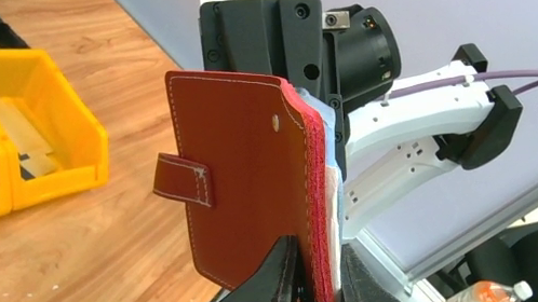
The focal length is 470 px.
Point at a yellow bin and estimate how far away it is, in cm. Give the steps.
Position in the image: (10, 77)
Endpoints: (0, 49), (71, 194)
Span in pixels = √((71 - 0)² + (194 - 49)²) = 161 px
True span ≈ 18.6 cm
Distance from the camera = focal length · true span / span in pixels = 470 · 18.6 / 161 = 54.3 cm
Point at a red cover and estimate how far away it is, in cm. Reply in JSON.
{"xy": [245, 180], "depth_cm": 16.8}
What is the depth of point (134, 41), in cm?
84.5
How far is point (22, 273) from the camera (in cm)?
48.2
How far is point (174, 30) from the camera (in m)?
0.96
